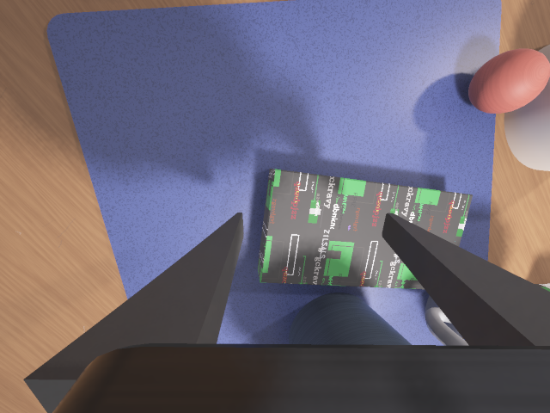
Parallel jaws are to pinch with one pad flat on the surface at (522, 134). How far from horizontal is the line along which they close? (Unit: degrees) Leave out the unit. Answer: 4
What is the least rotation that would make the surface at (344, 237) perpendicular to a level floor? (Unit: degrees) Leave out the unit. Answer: 90
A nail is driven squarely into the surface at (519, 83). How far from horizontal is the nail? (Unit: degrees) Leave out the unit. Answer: 54
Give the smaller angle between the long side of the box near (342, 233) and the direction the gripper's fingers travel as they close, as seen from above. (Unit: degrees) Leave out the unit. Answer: 7
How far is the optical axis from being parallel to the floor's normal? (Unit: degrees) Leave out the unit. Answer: 14
